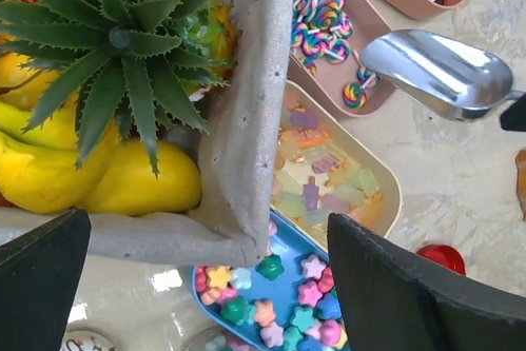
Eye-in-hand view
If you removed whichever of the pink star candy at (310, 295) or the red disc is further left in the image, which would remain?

The red disc.

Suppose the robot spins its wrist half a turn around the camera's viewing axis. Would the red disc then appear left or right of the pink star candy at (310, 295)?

Left.

